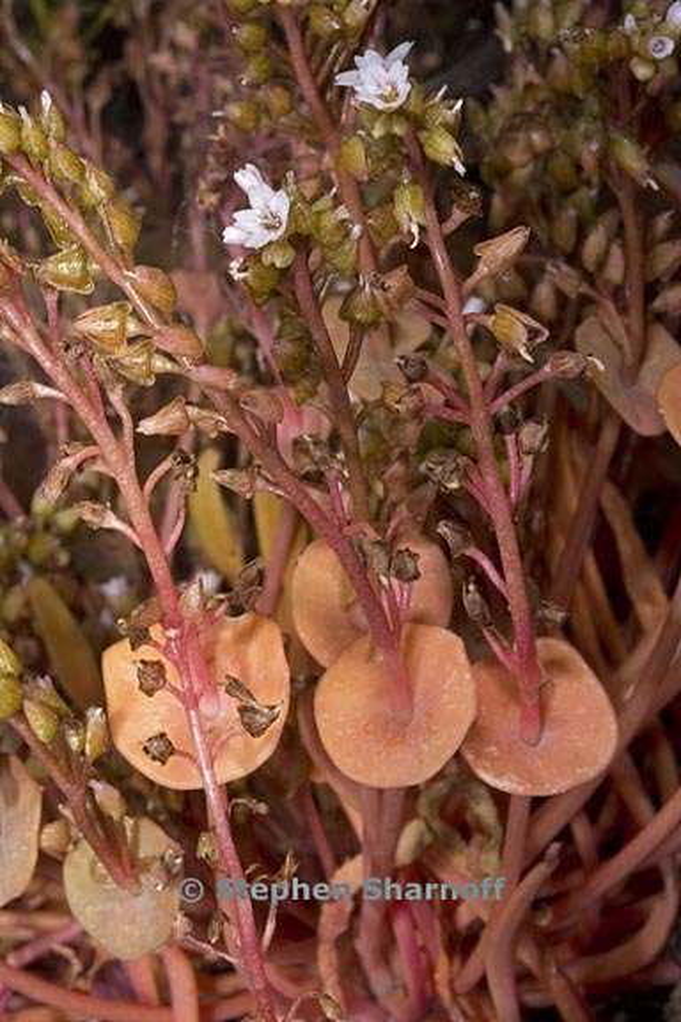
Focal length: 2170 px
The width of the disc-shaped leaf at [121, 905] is 0.9 centimetres.
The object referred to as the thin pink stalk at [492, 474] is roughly 4.4 centimetres long.
